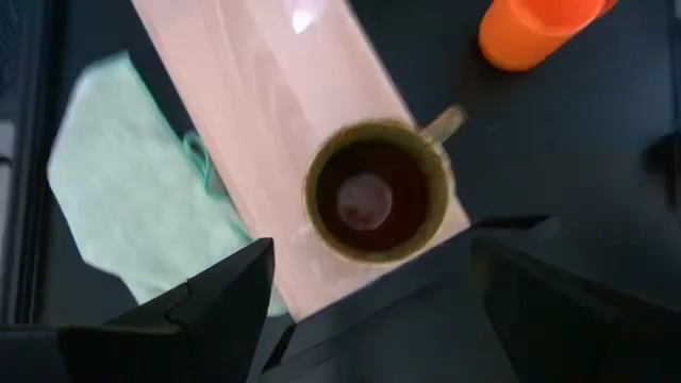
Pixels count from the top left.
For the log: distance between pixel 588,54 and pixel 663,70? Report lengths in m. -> 0.088 m
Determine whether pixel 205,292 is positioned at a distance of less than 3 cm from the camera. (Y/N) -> N
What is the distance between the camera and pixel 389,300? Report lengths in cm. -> 35.3 cm
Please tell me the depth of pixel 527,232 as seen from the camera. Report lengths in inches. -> 15.2 in
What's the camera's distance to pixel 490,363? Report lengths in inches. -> 14.7 in
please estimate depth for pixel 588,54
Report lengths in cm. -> 40.6 cm
